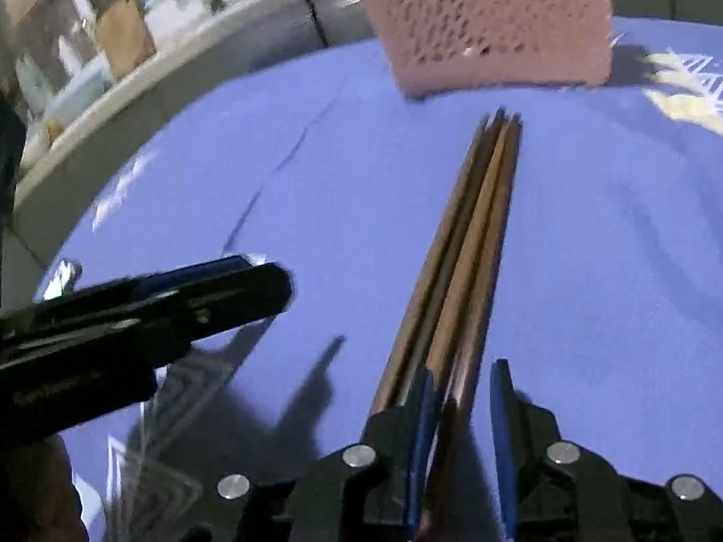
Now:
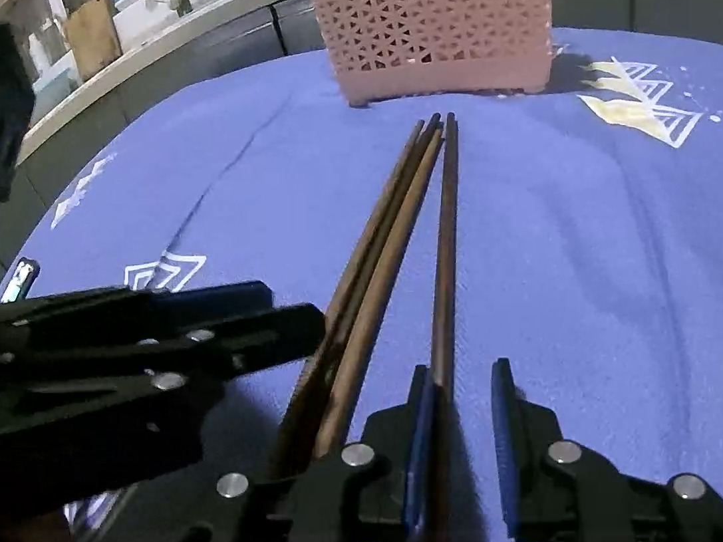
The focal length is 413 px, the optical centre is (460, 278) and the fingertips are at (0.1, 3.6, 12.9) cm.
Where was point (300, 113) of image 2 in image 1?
[353, 107]
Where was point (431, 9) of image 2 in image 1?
[489, 1]
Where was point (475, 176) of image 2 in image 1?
[541, 173]
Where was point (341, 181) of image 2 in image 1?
[407, 182]
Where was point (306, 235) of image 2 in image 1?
[374, 238]
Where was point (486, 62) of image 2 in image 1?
[547, 54]
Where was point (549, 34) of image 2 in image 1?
[611, 27]
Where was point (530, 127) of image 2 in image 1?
[595, 122]
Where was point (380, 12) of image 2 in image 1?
[436, 3]
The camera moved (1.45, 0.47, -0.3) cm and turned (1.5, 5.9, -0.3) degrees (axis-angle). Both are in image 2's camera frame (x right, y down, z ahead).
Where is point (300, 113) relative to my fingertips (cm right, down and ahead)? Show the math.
Same point in image 1: (353, 107)
Lens distortion: too large to triangulate
Estimated depth ≈ 29.1 cm
Right of the camera ≈ -12.7 cm
Down from the camera ≈ -13.1 cm
From the fingertips = (right, down, depth) - fingertips = (-12.7, -13.1, 29.1) - (0.1, 3.6, 12.9) = (-12.8, -16.7, 16.2) cm
Between the fingers? no
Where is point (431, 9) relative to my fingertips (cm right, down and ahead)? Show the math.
Same point in image 1: (489, 1)
Lens distortion: too large to triangulate
Estimated depth ≈ 22.8 cm
Right of the camera ≈ -1.9 cm
Down from the camera ≈ -17.6 cm
From the fingertips = (right, down, depth) - fingertips = (-1.9, -17.6, 22.8) - (0.1, 3.6, 12.9) = (-2.0, -21.2, 9.9) cm
Between the fingers? no
